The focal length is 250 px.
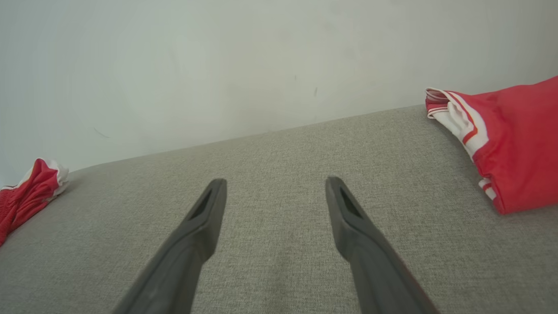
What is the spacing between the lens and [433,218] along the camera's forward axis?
15.6 centimetres

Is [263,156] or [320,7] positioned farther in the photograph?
[320,7]

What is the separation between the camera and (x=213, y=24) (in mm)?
438

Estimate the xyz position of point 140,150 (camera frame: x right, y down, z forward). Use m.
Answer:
(-0.351, -0.017, 0.629)

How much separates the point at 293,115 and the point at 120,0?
382 mm

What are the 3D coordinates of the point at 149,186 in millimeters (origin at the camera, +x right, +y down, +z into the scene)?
(-160, 36, 306)

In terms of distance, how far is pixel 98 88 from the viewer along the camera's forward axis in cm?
55.6

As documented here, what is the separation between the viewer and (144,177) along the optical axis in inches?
13.09

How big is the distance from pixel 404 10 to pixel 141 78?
1.670 ft

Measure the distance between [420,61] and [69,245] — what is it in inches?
21.19

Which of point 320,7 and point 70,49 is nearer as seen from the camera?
point 320,7

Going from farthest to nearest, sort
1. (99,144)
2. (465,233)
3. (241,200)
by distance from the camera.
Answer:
(99,144)
(241,200)
(465,233)

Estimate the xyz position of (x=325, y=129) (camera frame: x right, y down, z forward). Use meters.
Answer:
(0.059, -0.036, 0.318)

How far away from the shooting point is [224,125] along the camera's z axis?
0.543 meters

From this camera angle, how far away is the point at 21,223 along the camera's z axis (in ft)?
1.092

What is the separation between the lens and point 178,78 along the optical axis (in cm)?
50.7

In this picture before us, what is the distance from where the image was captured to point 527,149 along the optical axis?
150 mm

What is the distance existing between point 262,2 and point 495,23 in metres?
0.362

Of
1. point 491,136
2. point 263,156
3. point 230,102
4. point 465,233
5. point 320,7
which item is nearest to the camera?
point 465,233

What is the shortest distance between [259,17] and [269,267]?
40.2cm

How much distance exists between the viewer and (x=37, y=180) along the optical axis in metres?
0.356

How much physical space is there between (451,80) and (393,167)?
0.315m

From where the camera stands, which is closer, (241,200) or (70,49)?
(241,200)
